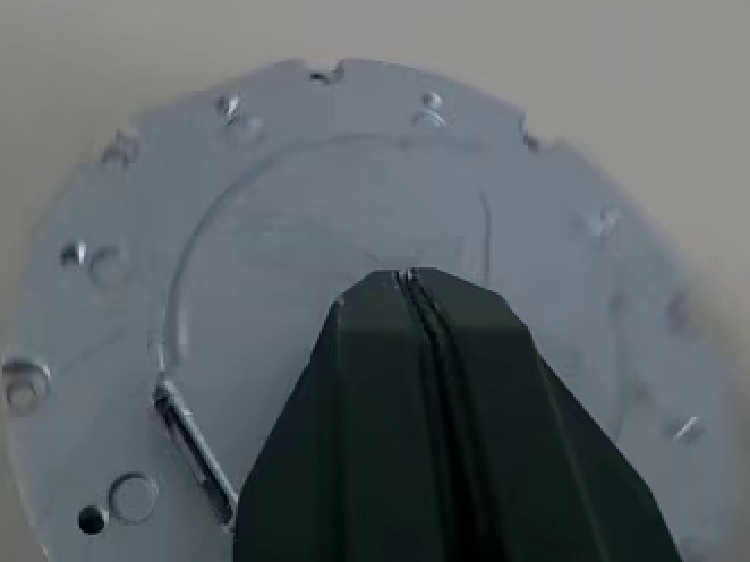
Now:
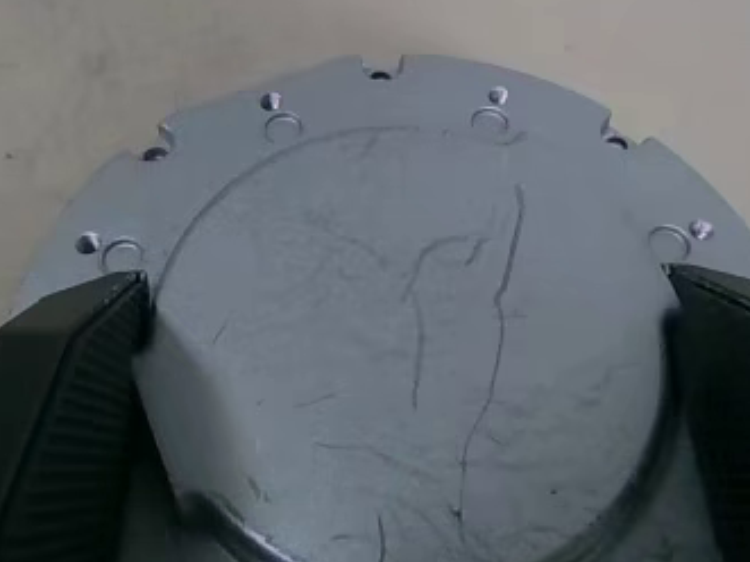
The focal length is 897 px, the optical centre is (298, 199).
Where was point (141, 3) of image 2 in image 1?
[76, 169]
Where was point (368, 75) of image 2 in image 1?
moved
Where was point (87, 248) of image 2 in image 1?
moved
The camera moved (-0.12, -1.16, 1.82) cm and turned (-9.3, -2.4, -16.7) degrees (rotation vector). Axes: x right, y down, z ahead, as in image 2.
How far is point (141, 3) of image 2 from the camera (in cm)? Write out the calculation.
In image 1: (76, 169)
Lens distortion: small
Corrected for the turn = (76, 169) rotated by (9.3, 2.4, 16.7) degrees = (150, -35)
Parallax in y = -35 - 3 = -38 px
Pixels from centre = -35 - 199 = -234 px
Depth = (focal length * move down - pixels from centre * move ahead) / parallax = (897 * (-1.16) - (-234) * 1.82) / (-38) = (-1040.52 - (-425.88)) / (-38) = -614.64 / (-38) = 16.2 cm
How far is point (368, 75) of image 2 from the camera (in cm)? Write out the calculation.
In image 1: it moved, so can't triangulate
Depth by eye: about 11.5 cm
